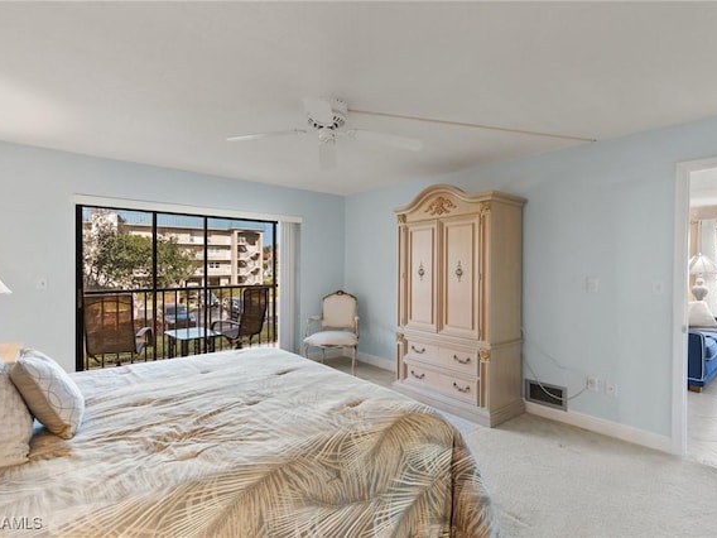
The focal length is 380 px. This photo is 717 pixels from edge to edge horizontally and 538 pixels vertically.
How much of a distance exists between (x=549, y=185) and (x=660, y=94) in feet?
3.98

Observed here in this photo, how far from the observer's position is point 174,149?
3.43 m

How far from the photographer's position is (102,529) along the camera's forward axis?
100 centimetres

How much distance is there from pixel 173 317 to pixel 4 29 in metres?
3.76

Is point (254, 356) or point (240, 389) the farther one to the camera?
point (254, 356)

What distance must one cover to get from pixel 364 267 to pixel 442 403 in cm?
230

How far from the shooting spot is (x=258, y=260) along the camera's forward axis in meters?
5.56

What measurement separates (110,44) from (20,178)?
234 cm

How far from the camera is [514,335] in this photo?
359cm

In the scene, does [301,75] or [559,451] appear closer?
[301,75]

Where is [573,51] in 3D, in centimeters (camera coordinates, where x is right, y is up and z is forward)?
(105, 106, 185)

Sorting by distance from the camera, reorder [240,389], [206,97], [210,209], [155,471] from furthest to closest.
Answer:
[210,209]
[206,97]
[240,389]
[155,471]

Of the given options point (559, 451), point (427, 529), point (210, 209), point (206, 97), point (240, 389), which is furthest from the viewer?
point (210, 209)

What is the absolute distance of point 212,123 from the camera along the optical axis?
2801 millimetres

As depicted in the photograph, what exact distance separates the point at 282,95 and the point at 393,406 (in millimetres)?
1897

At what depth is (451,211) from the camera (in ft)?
11.9

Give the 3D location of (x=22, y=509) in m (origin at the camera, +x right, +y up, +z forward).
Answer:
(-0.92, -0.66, 1.04)

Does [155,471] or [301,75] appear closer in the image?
[155,471]

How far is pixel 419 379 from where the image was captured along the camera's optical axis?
392 centimetres

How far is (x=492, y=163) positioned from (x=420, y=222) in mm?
942

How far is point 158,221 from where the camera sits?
442 centimetres

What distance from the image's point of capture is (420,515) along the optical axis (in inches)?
60.2

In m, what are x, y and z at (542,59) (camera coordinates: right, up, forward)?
(0.93, 1.06, 1.93)
